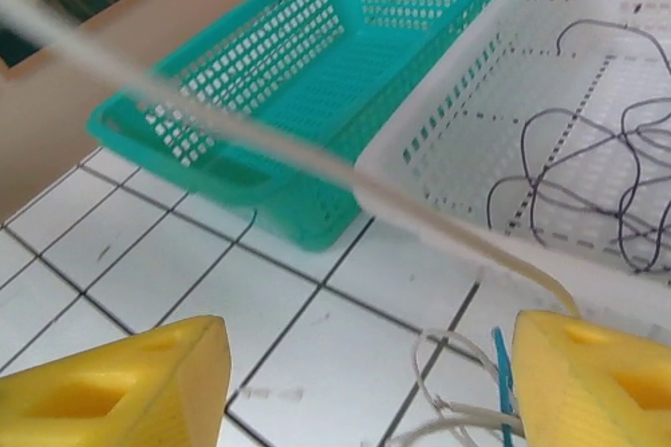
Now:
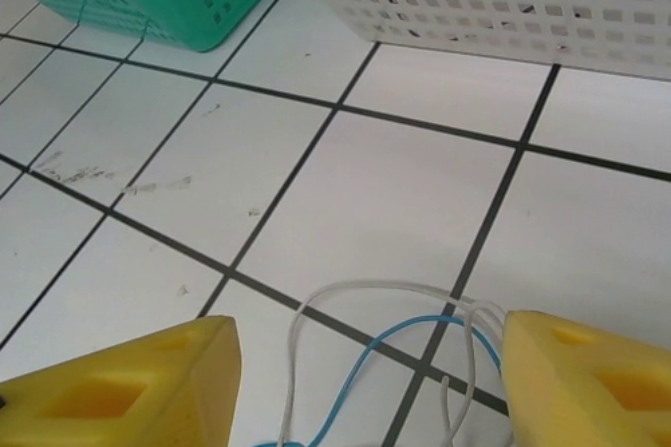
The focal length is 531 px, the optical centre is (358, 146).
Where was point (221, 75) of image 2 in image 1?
[329, 282]
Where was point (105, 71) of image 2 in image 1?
[217, 249]
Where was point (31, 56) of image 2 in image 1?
[145, 215]
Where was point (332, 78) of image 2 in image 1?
[437, 310]
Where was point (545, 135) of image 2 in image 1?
hidden
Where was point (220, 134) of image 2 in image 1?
[330, 348]
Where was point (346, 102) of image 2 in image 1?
[450, 340]
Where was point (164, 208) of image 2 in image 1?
[277, 419]
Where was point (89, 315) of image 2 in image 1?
out of view
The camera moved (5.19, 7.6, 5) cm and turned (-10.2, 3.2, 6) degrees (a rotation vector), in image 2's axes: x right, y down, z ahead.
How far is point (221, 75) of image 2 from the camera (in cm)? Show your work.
Same point in image 1: (329, 282)
Lens distortion: small
Without the rotation = (329, 282) rotated by (10.2, -3.2, -6) degrees = (310, 189)
Shift in y = 189 - 75 = 114 px
Pixels from centre = 189 - 146 = 43 px
Depth = (focal length · move down - pixels from centre · move ahead) / shift = (531 · 7.6 - 43 · 5) / 114 = (4035.6 - 215) / 114 = 3820.6 / 114 = 33.5 cm
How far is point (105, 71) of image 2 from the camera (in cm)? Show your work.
Same point in image 1: (217, 249)
Lens distortion: small
Without the rotation = (217, 249) rotated by (10.2, -3.2, -6) degrees = (195, 170)
Shift in y = 170 - 71 = 99 px
Pixels from centre = 170 - 146 = 24 px
Depth = (focal length · move down - pixels from centre · move ahead) / shift = (531 · 7.6 - 24 · 5) / 99 = (4035.6 - 120) / 99 = 3915.6 / 99 = 39.6 cm
